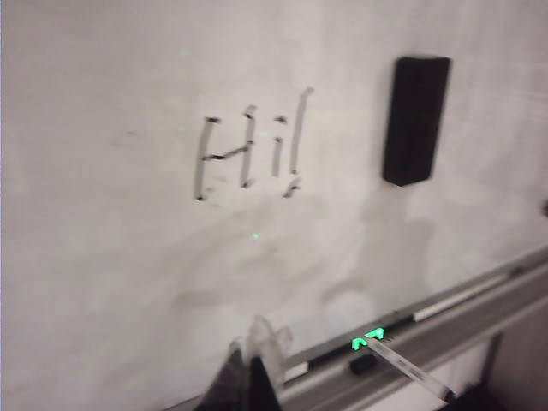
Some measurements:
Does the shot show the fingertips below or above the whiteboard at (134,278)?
Below.
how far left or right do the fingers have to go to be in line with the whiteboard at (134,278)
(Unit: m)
Left 0.110 m.
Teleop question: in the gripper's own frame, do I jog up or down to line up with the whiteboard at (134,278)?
Down.
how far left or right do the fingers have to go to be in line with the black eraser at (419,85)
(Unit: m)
Right 0.135 m.
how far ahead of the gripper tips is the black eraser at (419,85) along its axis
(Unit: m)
0.309 m.
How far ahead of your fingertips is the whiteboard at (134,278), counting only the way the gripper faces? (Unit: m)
0.178 m.
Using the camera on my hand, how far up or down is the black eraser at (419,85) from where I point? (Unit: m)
Up 0.002 m.
